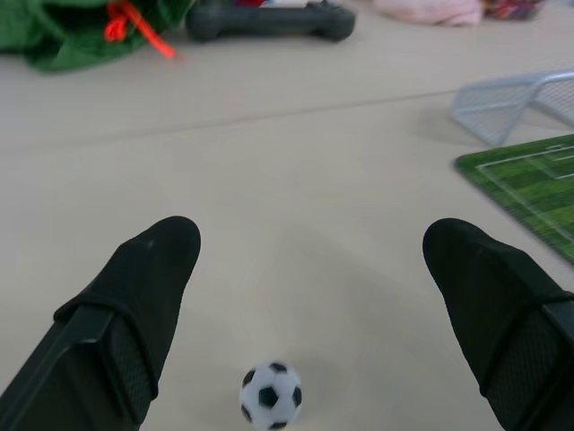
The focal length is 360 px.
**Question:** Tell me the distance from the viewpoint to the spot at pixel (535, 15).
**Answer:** 59.8 centimetres

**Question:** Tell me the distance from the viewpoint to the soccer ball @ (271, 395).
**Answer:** 11.7 centimetres

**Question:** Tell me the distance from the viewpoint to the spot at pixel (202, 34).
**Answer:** 40.9 centimetres

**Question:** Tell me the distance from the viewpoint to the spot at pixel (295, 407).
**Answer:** 11.6 centimetres

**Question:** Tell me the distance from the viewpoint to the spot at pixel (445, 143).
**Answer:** 26.9 centimetres

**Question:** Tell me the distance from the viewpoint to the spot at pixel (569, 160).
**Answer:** 25.3 centimetres

